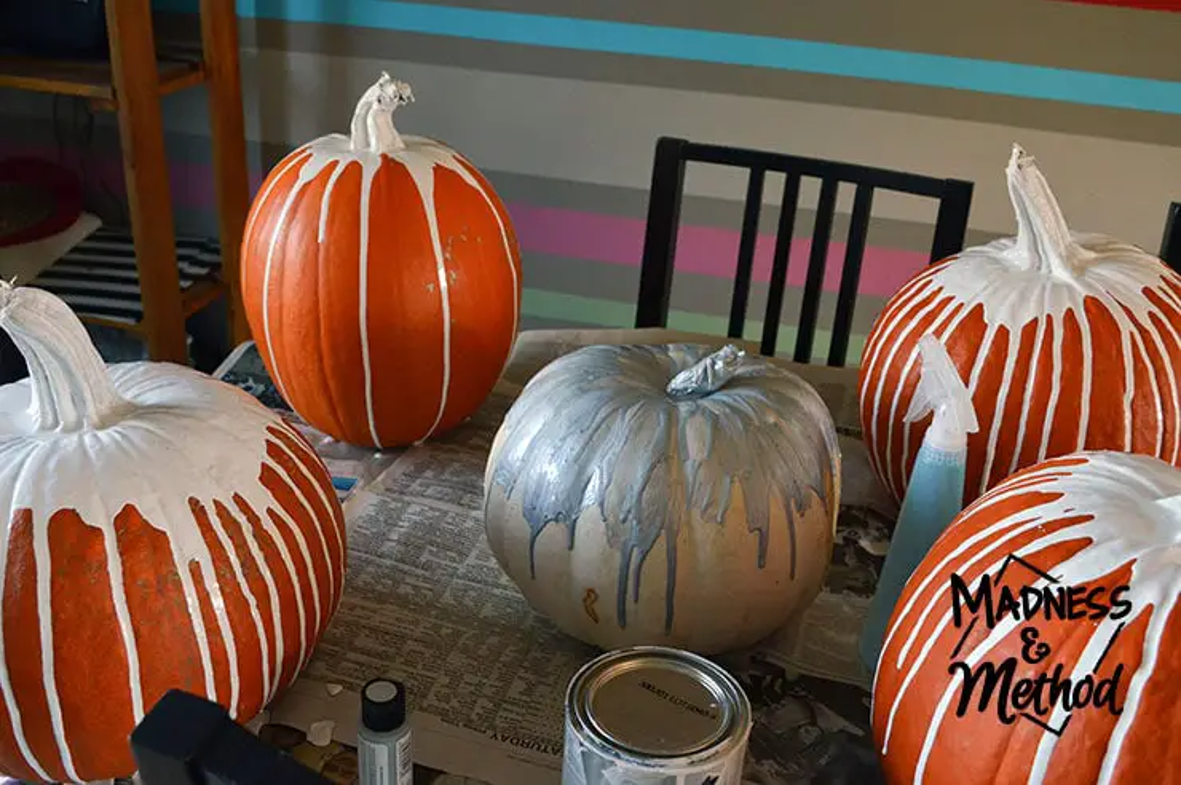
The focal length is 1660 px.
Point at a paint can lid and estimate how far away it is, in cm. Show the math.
Pixel: (658, 704)
Opposite edges: (568, 694), (749, 713)
Size in pixels = sqrt((749 - 568)^2 + (713 - 694)^2) = 182 px
Real size ≈ 11.2 cm
Distance = focal length * real size / size in pixels = 1660 * 11.2 / 182 = 102.2 cm
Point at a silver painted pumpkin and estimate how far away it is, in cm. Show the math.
Pixel: (666, 495)
Opposite edges: (484, 492), (838, 501)
Size in pixels = sqrt((838 - 484)^2 + (501 - 492)^2) = 354 px
Real size ≈ 26.2 cm
Distance = focal length * real size / size in pixels = 1660 * 26.2 / 354 = 122.9 cm
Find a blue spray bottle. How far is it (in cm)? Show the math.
Pixel: (923, 485)
Opposite edges: (875, 670), (942, 345)
Size in pixels = sqrt((942 - 875)^2 + (670 - 345)^2) = 332 px
Real size ≈ 24.3 cm
Distance = focal length * real size / size in pixels = 1660 * 24.3 / 332 = 121.5 cm
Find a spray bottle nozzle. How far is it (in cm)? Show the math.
Pixel: (942, 399)
Opposite edges: (926, 335), (955, 450)
Size in pixels = sqrt((955 - 926)^2 + (450 - 335)^2) = 119 px
Real size ≈ 8.5 cm
Distance = focal length * real size / size in pixels = 1660 * 8.5 / 119 = 118.6 cm
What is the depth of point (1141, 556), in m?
1.008
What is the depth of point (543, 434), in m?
1.243
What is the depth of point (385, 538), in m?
1.377
